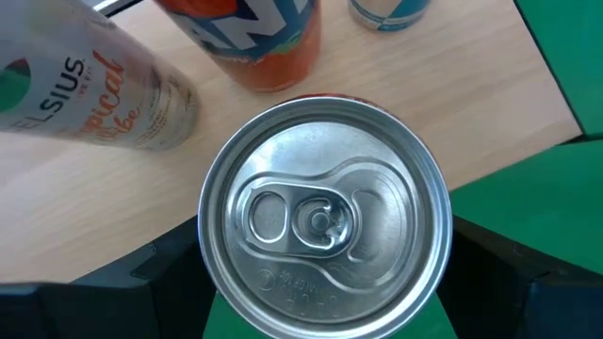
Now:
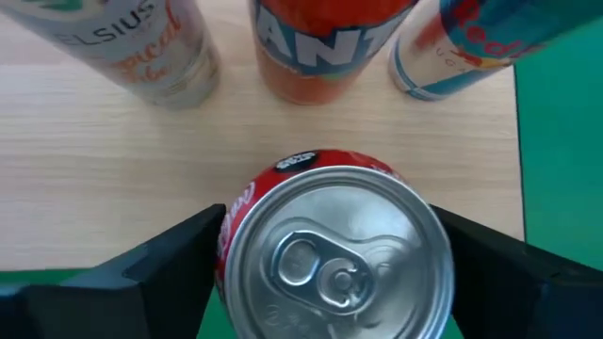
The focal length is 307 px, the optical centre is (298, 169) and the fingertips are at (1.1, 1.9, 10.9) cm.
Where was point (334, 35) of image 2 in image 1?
[244, 4]
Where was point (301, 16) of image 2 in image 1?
[204, 2]
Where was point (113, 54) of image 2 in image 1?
[73, 120]
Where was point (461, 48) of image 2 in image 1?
out of view
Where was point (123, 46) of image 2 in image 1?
[77, 109]
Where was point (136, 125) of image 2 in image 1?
[148, 176]
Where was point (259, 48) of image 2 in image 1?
[210, 55]
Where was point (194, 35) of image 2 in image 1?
[143, 70]
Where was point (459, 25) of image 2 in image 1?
out of view
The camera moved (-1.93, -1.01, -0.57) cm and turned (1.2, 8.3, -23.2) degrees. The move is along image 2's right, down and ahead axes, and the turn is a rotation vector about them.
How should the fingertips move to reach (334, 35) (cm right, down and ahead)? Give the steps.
Same point in image 1: (244, 4)
Lens distortion: small
With the camera's turn undone = (244, 4) rotated by (-1.2, -8.3, 23.2) degrees = (269, -8)
Parallax in x = 269 - 334 = -65 px
Pixels from centre = 269 - 298 = -29 px
Depth = (focal length * move right - pixels from centre * move ahead) / parallax = (307 * (-1.93) - (-29) * (-0.57)) / (-65) = (-592.51 - 16.53) / (-65) = -609.04 / (-65) = 9.4 cm
Right of the camera = (x - centre x) * depth / focal length = (334 - 298) * 9.4 / 307 = 1.1 cm
Down from the camera = (y - centre y) * depth / focal length = (35 - 169) * 9.4 / 307 = -4.1 cm
From the fingertips = (right, down, depth) - fingertips = (1.1, -4.1, 9.4) - (1.1, 1.9, 10.9) = (0.0, -6.0, -1.5) cm
Between the fingers? no
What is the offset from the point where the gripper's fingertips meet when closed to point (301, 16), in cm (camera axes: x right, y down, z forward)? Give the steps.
Same point in image 1: (204, 2)
Lens distortion: small
With the camera's turn undone = (204, 2) rotated by (-1.2, -8.3, 23.2) degrees = (232, -29)
Parallax in x = 232 - 301 = -69 px
Pixels from centre = 232 - 298 = -66 px
Depth = (focal length * move right - pixels from centre * move ahead) / parallax = (307 * (-1.93) - (-66) * (-0.57)) / (-69) = (-592.51 - 37.62) / (-69) = -630.13 / (-69) = 9.1 cm
Right of the camera = (x - centre x) * depth / focal length = (301 - 298) * 9.1 / 307 = 0.1 cm
Down from the camera = (y - centre y) * depth / focal length = (16 - 169) * 9.1 / 307 = -4.5 cm
From the fingertips = (right, down, depth) - fingertips = (0.1, -4.5, 9.1) - (1.1, 1.9, 10.9) = (-1.0, -6.4, -1.8) cm
Between the fingers? no
